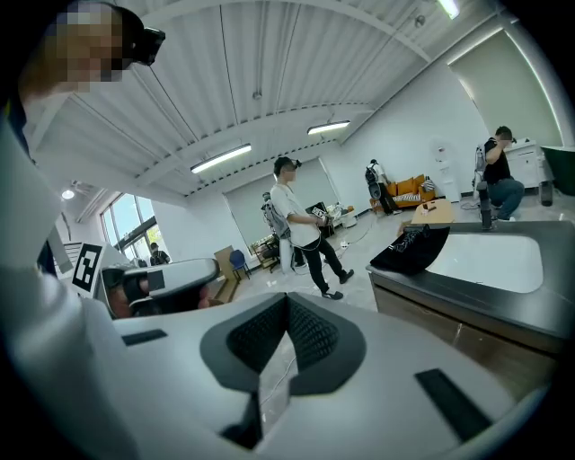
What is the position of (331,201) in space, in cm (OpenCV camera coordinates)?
(156.2, -87.0, 460.6)

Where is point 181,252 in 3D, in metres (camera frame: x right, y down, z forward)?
(-3.324, 0.803, 3.541)

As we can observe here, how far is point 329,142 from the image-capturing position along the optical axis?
440.6 cm

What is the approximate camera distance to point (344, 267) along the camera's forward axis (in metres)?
2.017

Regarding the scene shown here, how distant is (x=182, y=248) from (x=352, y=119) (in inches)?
253.84

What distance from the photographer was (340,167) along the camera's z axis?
448.4cm

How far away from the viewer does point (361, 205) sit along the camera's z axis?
4605 millimetres

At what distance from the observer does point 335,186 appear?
447.8 cm

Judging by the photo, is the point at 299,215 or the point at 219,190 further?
the point at 219,190

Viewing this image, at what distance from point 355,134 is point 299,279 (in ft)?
15.013

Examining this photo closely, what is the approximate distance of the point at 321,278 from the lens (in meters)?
1.419

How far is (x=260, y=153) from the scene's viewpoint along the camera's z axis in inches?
131.55

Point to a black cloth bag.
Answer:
(415, 251)

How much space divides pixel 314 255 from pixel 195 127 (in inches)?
96.81

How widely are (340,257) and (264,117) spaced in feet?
9.594

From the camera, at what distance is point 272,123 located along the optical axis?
207.3 cm

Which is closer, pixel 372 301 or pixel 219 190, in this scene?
pixel 372 301

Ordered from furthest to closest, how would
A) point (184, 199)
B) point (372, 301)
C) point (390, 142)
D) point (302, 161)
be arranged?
point (302, 161)
point (184, 199)
point (390, 142)
point (372, 301)
